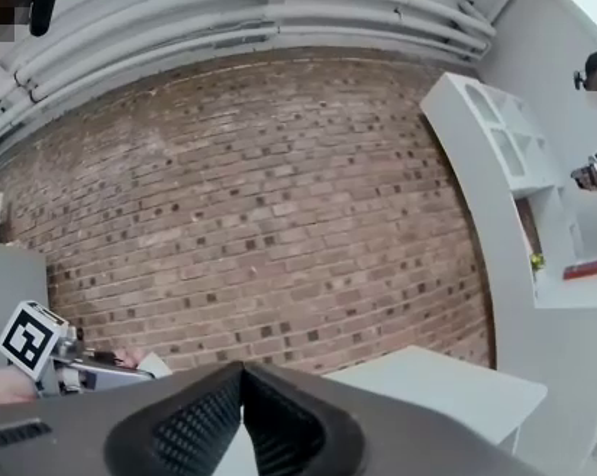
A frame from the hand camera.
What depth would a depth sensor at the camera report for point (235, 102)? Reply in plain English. In camera coordinates, point (235, 102) has a depth of 101.3cm.
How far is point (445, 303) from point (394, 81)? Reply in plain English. The real-world distance between point (445, 303) and point (394, 81) is approximately 133.4cm.
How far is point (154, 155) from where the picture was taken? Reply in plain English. The depth of point (154, 155) is 86.9cm.
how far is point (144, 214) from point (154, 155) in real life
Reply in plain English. As the crow flies, point (154, 155) to point (144, 214) is 31.0cm.
